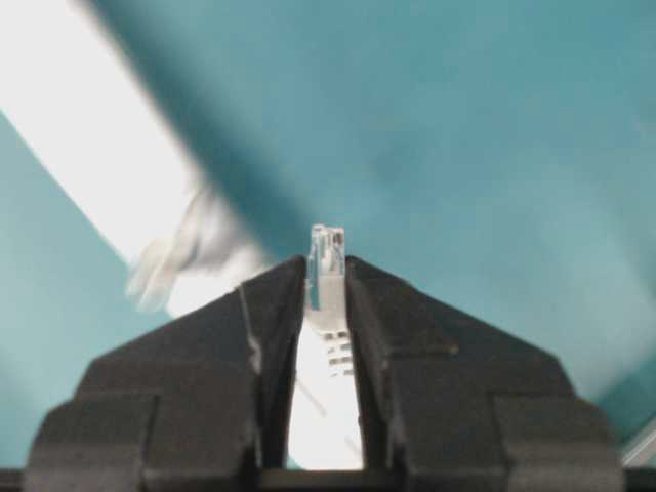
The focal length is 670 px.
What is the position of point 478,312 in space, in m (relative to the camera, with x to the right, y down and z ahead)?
(0.057, 0.021, 0.252)

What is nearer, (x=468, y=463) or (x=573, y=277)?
(x=468, y=463)

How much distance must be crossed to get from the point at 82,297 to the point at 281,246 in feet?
0.25

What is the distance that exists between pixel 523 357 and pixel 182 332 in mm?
47

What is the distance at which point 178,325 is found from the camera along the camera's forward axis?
9.9 centimetres

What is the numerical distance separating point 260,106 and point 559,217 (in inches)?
4.60

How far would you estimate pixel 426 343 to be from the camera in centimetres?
9.4

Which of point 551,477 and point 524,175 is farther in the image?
point 524,175

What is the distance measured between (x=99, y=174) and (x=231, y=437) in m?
0.18

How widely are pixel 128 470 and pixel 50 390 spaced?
0.656 ft

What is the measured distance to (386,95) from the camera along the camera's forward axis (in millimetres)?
244

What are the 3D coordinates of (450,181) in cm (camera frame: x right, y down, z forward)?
(4.6, -2.7, 24.6)

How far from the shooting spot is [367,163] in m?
0.24

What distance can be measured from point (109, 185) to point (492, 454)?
0.19m

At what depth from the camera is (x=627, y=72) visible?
245 mm

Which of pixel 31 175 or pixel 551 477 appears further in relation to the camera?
pixel 31 175

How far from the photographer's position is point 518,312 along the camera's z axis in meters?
0.25

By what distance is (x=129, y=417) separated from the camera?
0.07 metres

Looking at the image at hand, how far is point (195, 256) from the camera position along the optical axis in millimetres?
231

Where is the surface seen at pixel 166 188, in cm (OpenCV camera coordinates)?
(-5.6, -2.4, 23.5)

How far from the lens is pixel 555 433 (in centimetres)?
7.4
